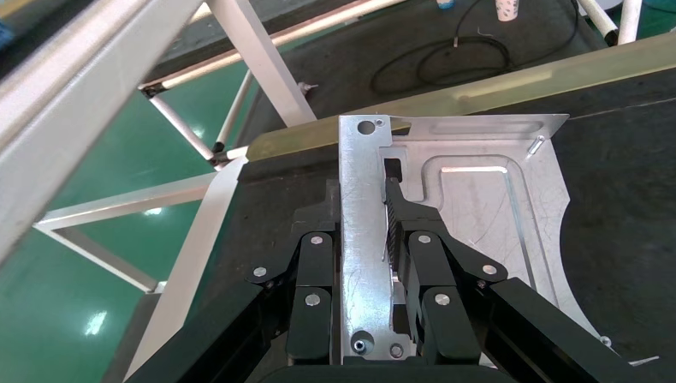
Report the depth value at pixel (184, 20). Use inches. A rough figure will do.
12 in
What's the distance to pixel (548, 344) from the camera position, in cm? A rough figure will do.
8 cm
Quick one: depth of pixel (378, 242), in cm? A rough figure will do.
15 cm
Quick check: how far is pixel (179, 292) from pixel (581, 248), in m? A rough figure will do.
0.34 m
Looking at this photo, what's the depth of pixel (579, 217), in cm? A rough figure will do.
23 cm
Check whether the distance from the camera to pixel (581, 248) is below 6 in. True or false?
false
